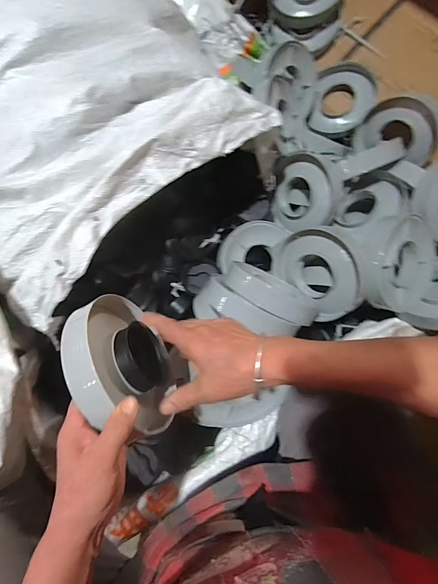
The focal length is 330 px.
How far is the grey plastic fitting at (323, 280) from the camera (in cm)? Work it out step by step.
Edges: (291, 235), (355, 309)
Real span ≈ 16.9 cm
Span in pixels = √((355 - 291)² + (309 - 235)²) = 98 px
Depth = focal length × real span / span in pixels = 330 × 16.9 / 98 = 56.9 cm
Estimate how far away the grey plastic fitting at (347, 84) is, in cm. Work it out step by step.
Edges: (342, 63), (342, 137)
Real span ≈ 17.1 cm
Span in pixels = 137 - 63 = 74 px
Depth = focal length × real span / span in pixels = 330 × 17.1 / 74 = 76.3 cm
